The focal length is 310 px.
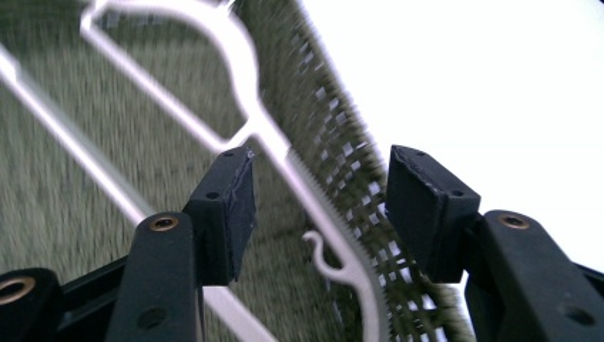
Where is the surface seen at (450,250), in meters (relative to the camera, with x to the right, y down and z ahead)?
(0.040, 0.021, 0.081)

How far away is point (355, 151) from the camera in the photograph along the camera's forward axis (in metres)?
0.159

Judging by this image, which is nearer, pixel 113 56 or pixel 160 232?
pixel 160 232

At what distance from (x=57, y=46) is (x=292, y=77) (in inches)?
9.41

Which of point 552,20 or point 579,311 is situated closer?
point 579,311

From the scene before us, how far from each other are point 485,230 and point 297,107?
0.171 metres

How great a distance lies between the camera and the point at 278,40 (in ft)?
0.793

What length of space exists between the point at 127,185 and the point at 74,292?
197mm

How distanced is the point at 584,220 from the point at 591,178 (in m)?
0.059

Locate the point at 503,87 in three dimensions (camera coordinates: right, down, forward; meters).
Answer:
(0.245, -0.100, 0.369)

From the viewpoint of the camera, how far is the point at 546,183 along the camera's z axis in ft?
0.996

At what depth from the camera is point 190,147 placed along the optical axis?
0.259 m

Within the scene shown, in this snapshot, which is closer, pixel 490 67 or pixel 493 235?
pixel 493 235

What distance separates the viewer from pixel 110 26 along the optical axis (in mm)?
312

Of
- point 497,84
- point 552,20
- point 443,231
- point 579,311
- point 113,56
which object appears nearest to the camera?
point 579,311

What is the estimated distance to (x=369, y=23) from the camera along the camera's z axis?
38.6 centimetres

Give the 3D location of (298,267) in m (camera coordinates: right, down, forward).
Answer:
(-0.002, 0.070, 0.224)

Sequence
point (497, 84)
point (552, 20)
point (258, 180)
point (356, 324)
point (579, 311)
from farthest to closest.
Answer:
point (552, 20) → point (497, 84) → point (258, 180) → point (356, 324) → point (579, 311)

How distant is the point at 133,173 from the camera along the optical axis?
24.0cm

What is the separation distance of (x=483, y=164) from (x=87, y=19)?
1.370 ft

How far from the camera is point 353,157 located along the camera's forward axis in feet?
0.531

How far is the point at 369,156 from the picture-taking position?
0.491 feet

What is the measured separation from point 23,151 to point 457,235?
0.979 ft
